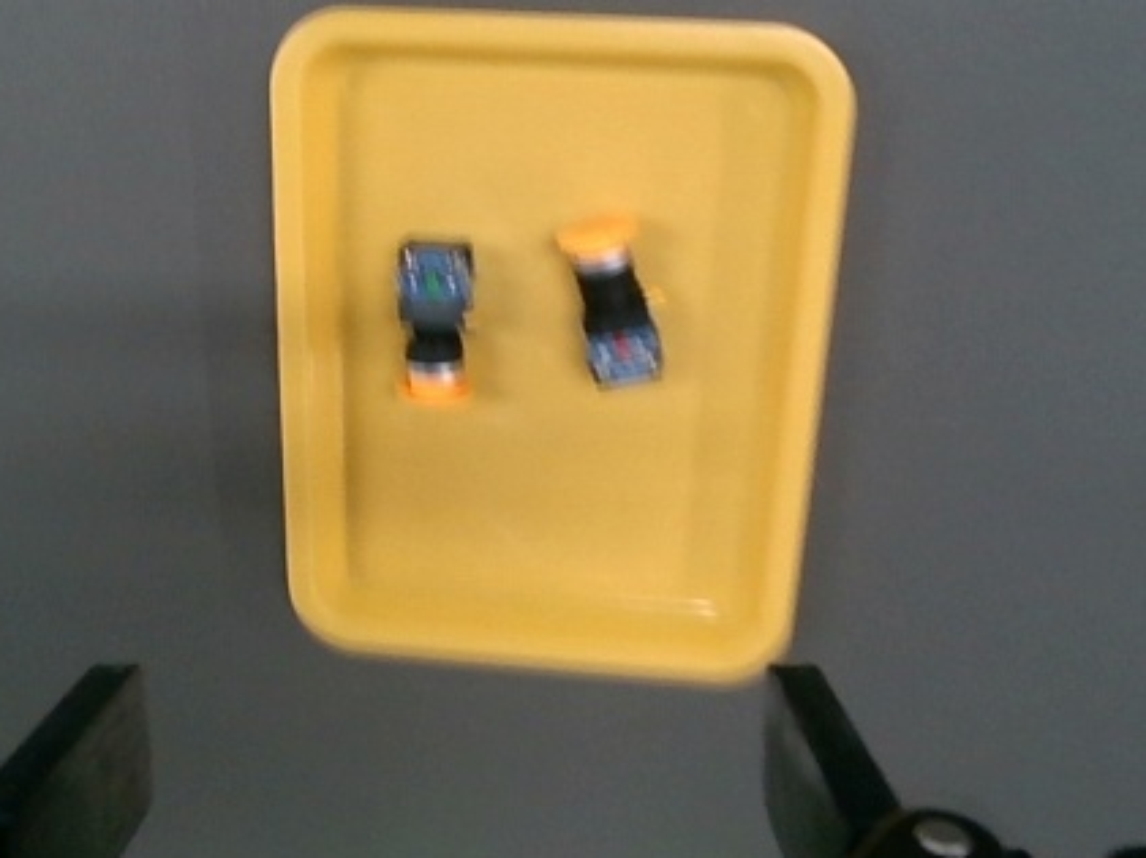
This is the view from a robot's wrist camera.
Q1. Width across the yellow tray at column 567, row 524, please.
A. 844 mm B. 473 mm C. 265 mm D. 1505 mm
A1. C.

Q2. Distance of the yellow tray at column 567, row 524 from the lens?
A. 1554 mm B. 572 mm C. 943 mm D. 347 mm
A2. B.

